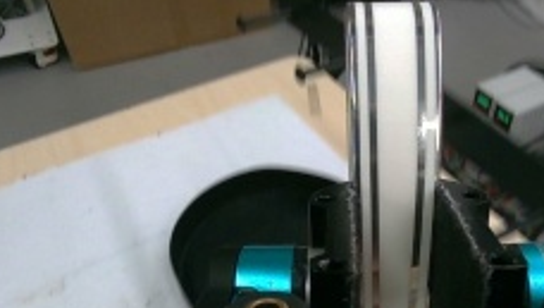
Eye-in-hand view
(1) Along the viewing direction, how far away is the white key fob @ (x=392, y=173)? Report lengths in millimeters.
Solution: 90 mm
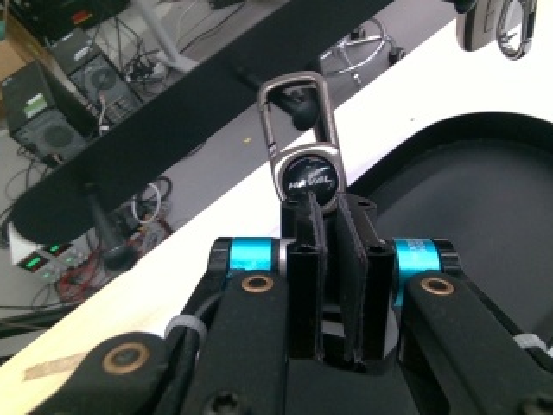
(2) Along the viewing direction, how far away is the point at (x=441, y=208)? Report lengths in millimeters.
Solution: 277 mm
